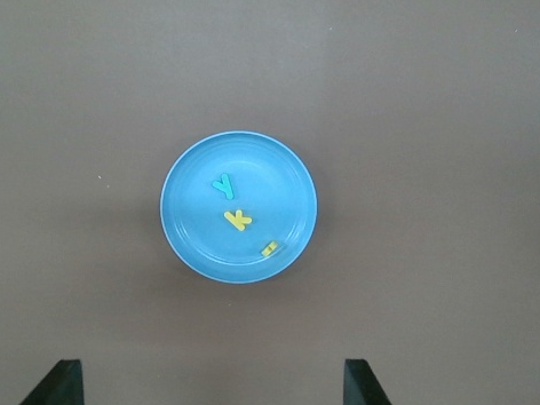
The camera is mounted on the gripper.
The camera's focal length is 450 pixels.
Width-wise, the blue plate comes in at 19.7 cm.
